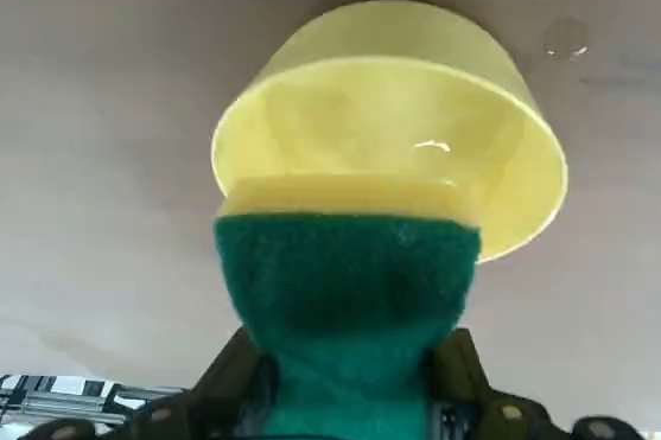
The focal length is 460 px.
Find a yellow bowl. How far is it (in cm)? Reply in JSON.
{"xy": [386, 88], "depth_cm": 17.3}
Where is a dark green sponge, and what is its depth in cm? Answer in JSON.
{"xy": [347, 297], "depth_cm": 10.9}
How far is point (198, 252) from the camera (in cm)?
30.6
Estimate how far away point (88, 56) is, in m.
0.17
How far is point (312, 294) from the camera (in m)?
0.11
